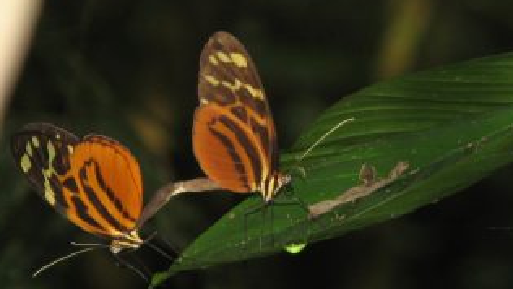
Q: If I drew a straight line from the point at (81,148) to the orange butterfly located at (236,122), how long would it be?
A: roughly 3.6 cm
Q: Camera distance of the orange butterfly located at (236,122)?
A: roughly 43.8 cm
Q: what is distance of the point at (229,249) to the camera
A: roughly 38.9 cm
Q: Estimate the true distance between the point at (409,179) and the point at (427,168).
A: roughly 0.5 cm
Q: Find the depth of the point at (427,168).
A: roughly 39.4 cm
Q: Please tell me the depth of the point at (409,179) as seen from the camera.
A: roughly 39.2 cm
